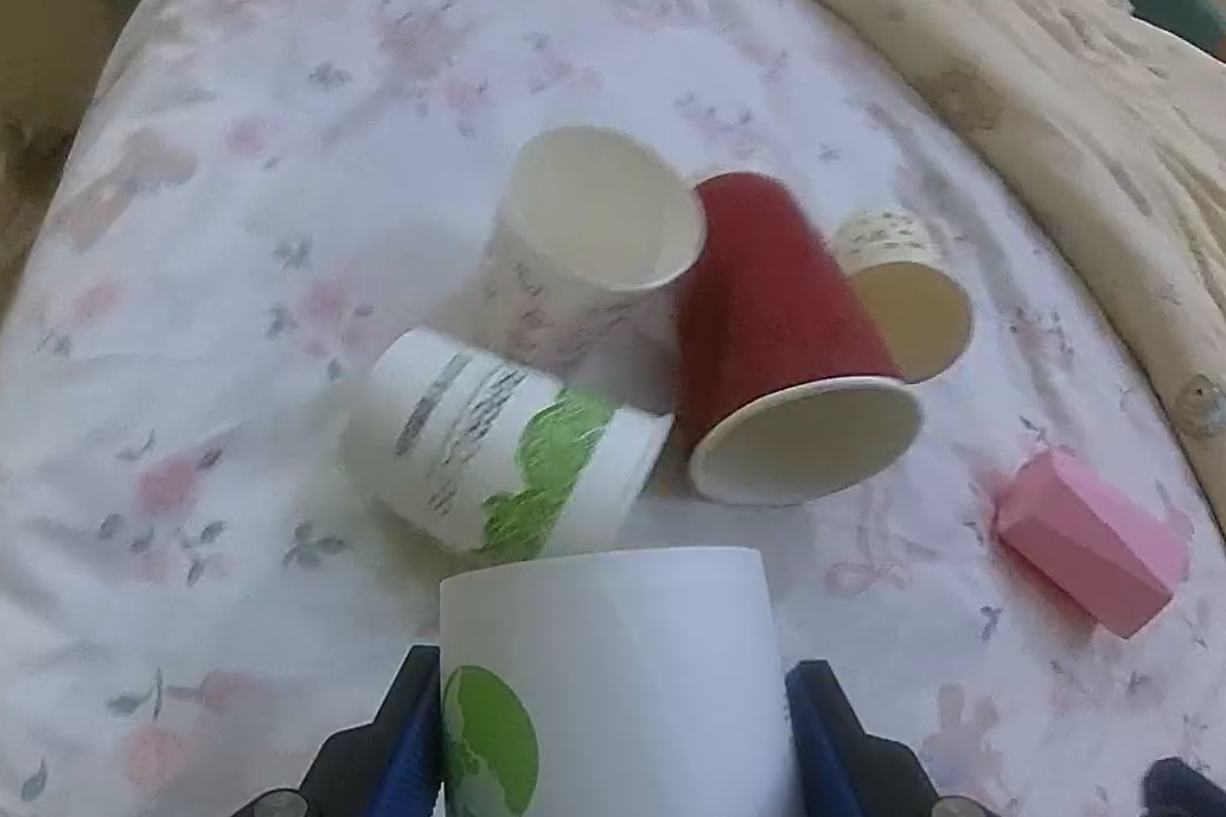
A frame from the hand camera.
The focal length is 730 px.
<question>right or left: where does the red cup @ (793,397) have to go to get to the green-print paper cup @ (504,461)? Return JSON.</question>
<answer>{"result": "left"}</answer>
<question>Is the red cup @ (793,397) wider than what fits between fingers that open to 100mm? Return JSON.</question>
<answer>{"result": false}</answer>
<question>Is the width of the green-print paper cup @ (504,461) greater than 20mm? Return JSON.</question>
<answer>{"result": true}</answer>
